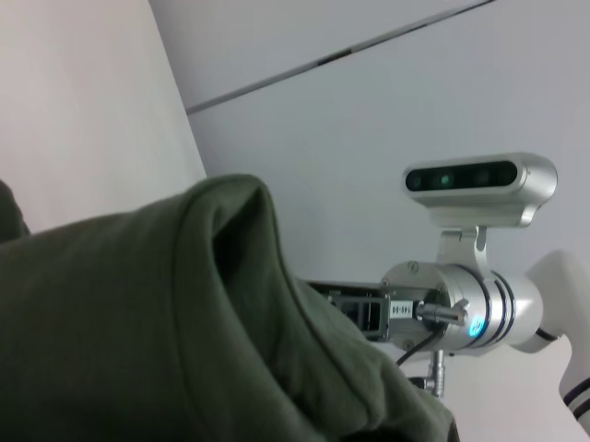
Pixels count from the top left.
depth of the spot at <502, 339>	16.5 in
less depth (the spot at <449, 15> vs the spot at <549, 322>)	the spot at <549, 322>
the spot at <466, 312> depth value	14.0 in
